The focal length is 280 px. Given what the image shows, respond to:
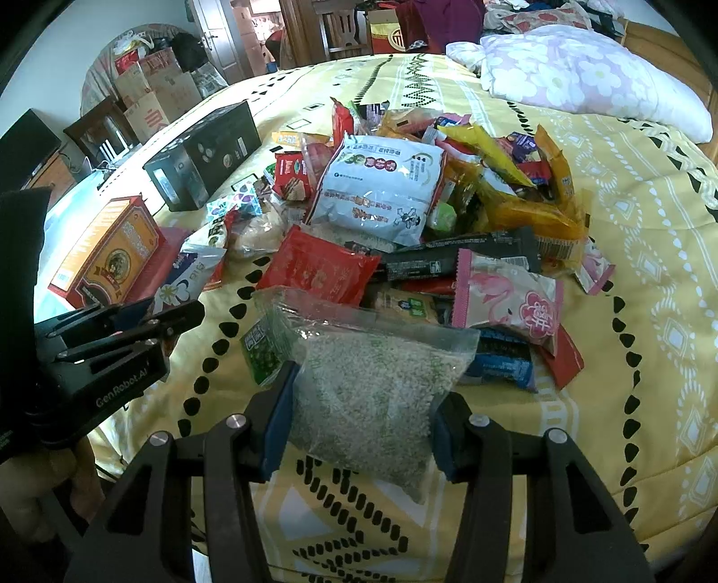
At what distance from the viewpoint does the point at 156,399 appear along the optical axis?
17.2 cm

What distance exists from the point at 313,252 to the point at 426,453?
0.477ft

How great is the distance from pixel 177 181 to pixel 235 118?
0.14 metres

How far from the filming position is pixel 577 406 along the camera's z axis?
0.12 meters

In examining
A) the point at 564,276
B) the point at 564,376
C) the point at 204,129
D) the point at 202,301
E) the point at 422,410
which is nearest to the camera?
the point at 422,410

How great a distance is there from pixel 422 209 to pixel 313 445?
0.16 meters

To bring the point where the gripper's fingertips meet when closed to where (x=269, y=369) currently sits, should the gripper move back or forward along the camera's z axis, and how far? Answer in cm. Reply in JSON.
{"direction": "forward", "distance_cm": 3.6}

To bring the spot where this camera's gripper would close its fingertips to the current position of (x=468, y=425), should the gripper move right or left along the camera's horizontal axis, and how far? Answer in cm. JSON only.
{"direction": "right", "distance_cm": 3.3}

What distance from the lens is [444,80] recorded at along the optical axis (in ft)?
1.75

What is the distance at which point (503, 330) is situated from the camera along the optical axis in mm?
140

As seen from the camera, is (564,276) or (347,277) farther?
(564,276)

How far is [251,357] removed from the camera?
0.554 ft

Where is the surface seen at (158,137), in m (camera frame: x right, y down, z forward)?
(-0.713, -0.578, 0.665)

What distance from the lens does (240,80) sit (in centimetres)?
175.1

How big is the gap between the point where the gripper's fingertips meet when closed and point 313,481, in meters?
0.07

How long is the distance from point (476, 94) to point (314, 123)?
14.70 inches

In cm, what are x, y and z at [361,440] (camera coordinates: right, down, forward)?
(0.2, 5.2, 9.2)

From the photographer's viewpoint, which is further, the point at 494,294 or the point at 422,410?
the point at 494,294

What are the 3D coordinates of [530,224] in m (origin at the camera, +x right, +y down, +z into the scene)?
(0.131, -0.056, 0.173)

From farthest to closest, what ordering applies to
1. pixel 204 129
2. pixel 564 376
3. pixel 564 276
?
pixel 204 129, pixel 564 276, pixel 564 376

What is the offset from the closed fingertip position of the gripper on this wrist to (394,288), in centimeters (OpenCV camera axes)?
(2.3, -4.3, 4.6)

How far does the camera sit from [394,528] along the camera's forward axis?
4.09 inches

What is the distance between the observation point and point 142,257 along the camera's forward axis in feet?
0.79

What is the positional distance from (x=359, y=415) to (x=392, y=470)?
2.6 cm

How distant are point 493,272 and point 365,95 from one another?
54.5 centimetres

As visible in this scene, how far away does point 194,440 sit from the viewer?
6.7 centimetres
